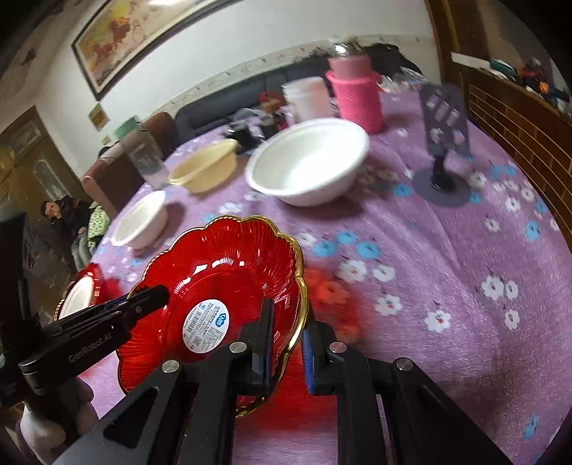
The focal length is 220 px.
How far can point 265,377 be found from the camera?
0.068 meters

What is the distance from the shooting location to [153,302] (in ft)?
0.503

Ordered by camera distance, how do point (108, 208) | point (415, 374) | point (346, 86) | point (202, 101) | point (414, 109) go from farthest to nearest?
point (202, 101)
point (108, 208)
point (414, 109)
point (346, 86)
point (415, 374)

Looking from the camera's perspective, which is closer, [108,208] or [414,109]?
[414,109]

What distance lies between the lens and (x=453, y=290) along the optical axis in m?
0.140

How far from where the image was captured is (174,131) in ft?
4.732

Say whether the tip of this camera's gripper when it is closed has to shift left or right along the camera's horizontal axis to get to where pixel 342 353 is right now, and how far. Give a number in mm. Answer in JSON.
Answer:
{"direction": "right", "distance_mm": 22}

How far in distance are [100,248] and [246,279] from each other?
498mm

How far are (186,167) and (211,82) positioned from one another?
1531 millimetres

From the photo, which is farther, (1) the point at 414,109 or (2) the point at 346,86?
(1) the point at 414,109

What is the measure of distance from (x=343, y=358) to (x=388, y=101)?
58.4 cm

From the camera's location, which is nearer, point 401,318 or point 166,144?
point 401,318

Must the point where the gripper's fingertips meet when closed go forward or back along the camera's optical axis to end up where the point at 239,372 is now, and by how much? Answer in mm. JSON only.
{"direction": "back", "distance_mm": 59}

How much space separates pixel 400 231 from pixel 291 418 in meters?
0.191

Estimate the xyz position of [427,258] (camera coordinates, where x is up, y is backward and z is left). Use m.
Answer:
(-0.010, -0.167, -0.130)

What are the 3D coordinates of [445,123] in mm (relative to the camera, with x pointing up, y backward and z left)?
(130, -156, -172)

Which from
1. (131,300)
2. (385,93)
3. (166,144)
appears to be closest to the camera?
(131,300)

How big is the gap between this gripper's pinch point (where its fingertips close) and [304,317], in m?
0.031

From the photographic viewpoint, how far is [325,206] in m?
0.250

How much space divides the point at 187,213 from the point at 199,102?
1.525 m

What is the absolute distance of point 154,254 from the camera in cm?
30.8

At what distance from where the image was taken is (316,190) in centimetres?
20.9

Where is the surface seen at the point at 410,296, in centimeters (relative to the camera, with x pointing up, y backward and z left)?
(-4.0, -15.5, -10.5)

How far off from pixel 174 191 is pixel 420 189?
0.463 meters

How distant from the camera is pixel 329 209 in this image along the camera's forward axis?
246 millimetres

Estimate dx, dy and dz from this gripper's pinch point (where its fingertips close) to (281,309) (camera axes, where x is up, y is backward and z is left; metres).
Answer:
(-0.003, -0.006, 0.002)

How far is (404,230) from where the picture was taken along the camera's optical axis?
0.637ft
